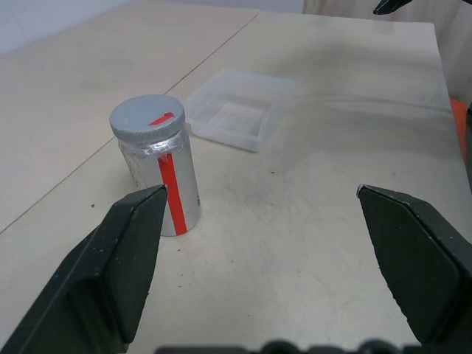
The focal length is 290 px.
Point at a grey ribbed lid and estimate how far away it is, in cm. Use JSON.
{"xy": [150, 118], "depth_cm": 18.6}
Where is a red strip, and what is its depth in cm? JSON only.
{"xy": [166, 162], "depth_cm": 19.5}
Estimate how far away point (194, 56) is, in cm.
51.2
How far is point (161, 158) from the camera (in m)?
0.19
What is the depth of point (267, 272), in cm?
21.9
